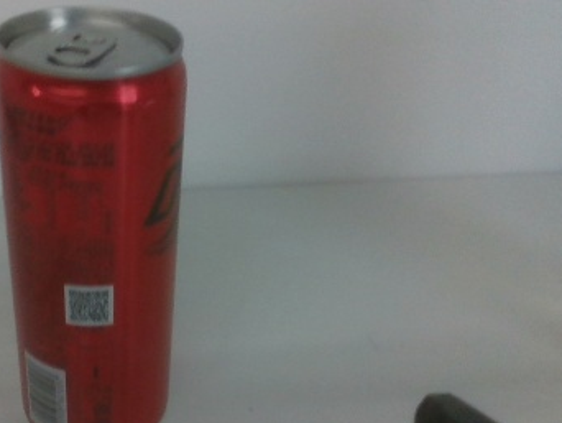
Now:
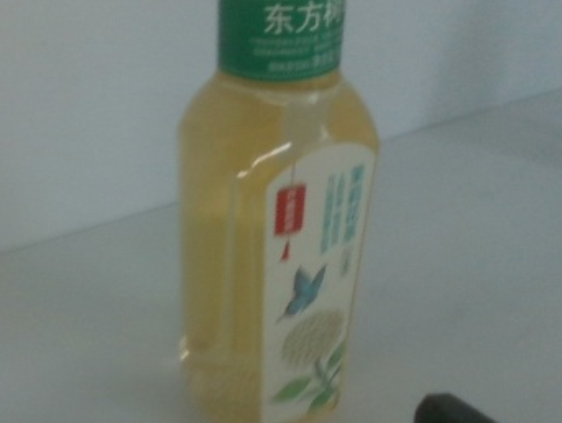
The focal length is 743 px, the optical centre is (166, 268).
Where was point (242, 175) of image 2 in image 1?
out of view
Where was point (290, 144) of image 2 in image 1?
out of view
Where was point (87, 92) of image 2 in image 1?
[517, 51]
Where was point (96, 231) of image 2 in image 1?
[470, 187]
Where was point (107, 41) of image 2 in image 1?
[554, 5]
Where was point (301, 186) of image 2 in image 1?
out of view
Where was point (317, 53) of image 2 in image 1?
out of view
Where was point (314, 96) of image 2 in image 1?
out of view
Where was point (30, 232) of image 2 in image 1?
[413, 175]
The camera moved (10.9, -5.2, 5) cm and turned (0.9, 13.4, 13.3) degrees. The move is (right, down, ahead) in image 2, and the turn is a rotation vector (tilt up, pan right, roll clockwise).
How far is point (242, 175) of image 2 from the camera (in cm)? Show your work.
Same point in image 1: out of view, so can't triangulate
Depth: about 23.6 cm
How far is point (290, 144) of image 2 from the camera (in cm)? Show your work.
Same point in image 1: out of view, so can't triangulate
Depth: about 23.1 cm
